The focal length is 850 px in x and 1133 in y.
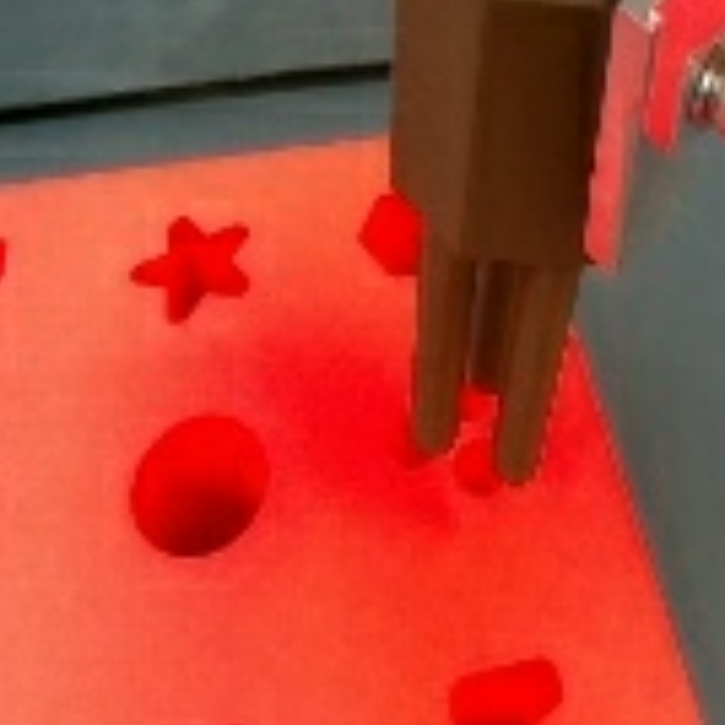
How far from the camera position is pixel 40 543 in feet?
0.746

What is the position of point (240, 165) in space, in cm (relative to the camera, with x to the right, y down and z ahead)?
(-4.2, -5.2, 30.4)

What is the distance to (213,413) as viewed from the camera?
0.246 metres

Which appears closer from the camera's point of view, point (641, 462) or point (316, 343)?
point (316, 343)

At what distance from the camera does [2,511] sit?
23.3 centimetres

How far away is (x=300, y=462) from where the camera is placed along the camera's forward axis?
0.775 feet

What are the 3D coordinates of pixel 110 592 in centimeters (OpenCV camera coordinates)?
(-6.0, 4.2, 21.9)

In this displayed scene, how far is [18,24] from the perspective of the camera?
399mm

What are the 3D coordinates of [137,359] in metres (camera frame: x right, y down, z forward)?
(-0.065, -0.001, 0.258)

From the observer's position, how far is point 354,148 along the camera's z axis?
30.7 cm

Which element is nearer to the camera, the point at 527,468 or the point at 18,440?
the point at 527,468

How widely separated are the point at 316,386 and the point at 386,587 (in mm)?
54

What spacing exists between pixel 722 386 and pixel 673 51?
0.227 m

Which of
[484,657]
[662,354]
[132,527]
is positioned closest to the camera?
[484,657]

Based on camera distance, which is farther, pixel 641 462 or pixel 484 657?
pixel 641 462

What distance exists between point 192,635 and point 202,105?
24.4 centimetres

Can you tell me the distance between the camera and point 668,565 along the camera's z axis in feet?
0.881

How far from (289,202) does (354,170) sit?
0.082 ft

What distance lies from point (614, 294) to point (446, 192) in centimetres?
21.8

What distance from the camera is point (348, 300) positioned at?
0.875 ft

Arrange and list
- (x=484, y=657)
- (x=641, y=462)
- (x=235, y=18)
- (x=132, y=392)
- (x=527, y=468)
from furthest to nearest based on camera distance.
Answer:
(x=235, y=18), (x=641, y=462), (x=132, y=392), (x=484, y=657), (x=527, y=468)

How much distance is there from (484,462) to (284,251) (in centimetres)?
8.7

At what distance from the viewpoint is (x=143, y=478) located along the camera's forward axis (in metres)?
0.240
